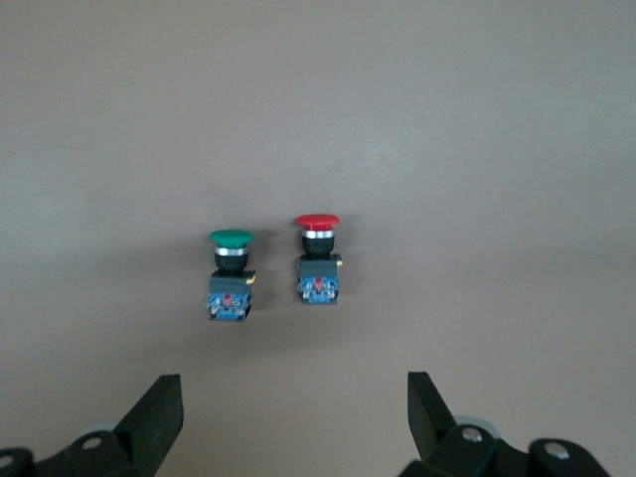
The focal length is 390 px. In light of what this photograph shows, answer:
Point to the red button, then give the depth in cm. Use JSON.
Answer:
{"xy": [318, 255], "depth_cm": 34.7}

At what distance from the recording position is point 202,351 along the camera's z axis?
0.377m

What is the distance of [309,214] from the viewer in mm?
364

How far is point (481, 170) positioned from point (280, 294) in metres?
0.225

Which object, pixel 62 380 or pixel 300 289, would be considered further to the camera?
pixel 62 380

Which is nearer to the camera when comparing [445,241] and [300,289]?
[300,289]

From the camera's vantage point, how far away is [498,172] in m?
0.363

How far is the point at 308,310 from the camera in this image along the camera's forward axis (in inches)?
14.79

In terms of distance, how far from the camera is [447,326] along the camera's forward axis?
0.381m

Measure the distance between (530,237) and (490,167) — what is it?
0.079 metres

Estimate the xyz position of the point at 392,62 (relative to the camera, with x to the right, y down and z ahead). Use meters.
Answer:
(0.065, -0.161, 0.347)

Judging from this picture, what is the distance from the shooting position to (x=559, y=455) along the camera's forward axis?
0.092 metres

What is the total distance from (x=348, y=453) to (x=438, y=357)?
0.450 feet

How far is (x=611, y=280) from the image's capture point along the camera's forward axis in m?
0.380

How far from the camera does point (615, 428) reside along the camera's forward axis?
1.312 ft

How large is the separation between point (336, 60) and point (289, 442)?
376 mm

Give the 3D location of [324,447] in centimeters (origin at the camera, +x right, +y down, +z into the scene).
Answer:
(0.4, 21.4, 39.4)
